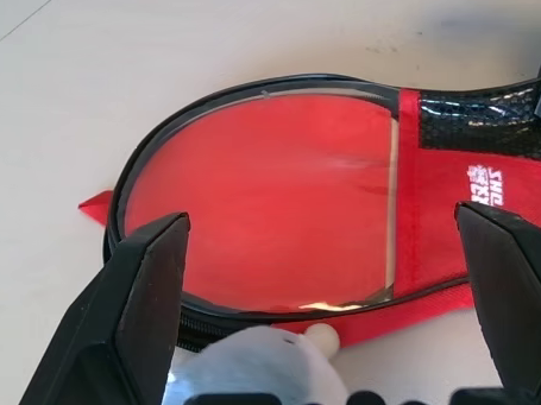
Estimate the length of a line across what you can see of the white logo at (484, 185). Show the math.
Real size ≈ 1.4 cm
Endpoints: (470, 185), (502, 185)
Apparent size = 502 - 470 = 32 px
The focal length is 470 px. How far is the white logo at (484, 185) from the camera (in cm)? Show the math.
Distance = focal length × real size / apparent size = 470 × 1.4 / 32 = 20.6 cm
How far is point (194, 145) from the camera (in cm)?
28.2
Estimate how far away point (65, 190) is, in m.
0.30
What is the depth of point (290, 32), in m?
0.40
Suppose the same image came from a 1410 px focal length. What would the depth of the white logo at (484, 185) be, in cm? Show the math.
Distance = focal length × real size / apparent size = 1410 × 1.4 / 32 = 61.7 cm
